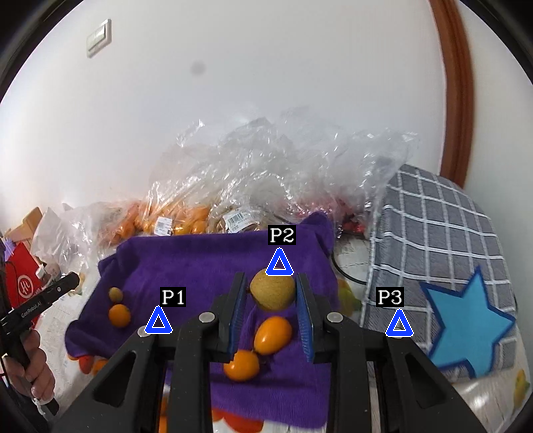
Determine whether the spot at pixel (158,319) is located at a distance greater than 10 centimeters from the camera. yes
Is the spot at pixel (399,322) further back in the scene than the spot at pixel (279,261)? no
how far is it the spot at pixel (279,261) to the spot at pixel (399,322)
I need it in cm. 17.2
